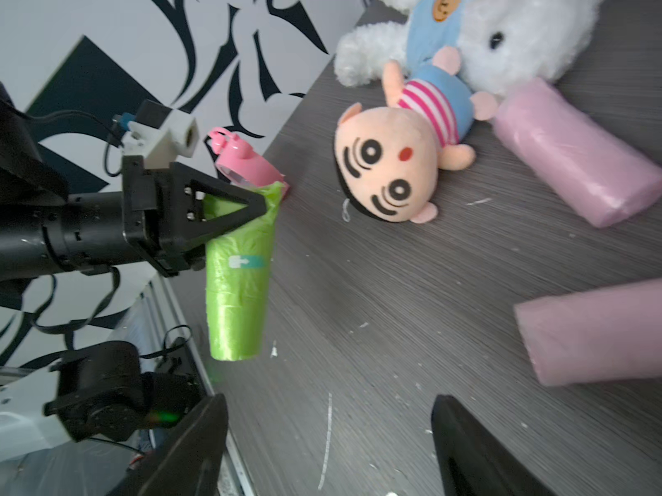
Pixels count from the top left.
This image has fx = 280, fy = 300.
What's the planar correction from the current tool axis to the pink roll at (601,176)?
right: 19.8 centimetres, then up: 4.1 centimetres
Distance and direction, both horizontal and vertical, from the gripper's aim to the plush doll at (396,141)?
right: 5.7 centimetres, then up: 5.6 centimetres
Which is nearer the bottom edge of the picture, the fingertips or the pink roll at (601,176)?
the fingertips
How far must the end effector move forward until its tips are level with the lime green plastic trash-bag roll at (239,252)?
15.9 centimetres
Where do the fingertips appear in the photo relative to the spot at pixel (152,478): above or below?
above
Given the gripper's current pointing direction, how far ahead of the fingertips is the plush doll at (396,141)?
21.9 centimetres
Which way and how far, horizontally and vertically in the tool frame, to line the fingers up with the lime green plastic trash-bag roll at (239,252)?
left: 8.6 centimetres, then down: 2.5 centimetres
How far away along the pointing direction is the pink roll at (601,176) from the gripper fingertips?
14.8 centimetres
